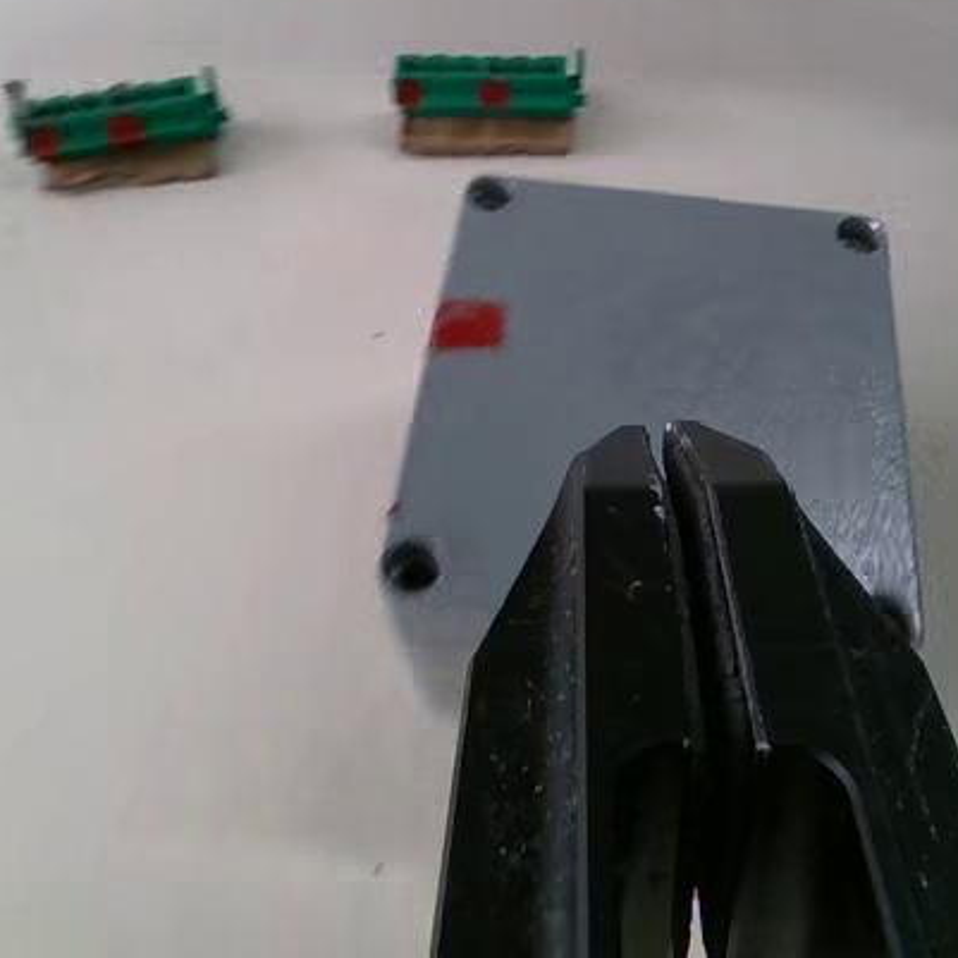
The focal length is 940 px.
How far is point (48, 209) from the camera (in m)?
0.228
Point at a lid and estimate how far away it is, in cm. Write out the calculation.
Position in the image: (660, 335)
Edge pixels: (405, 447), (902, 402)
Apparent size = sqrt((902 - 405)^2 + (447 - 402)^2) = 499 px
Real size: about 7.2 cm
Depth = focal length * real size / apparent size = 940 * 7.2 / 499 = 13.6 cm
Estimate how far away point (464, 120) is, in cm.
24.3
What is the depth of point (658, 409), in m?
0.137
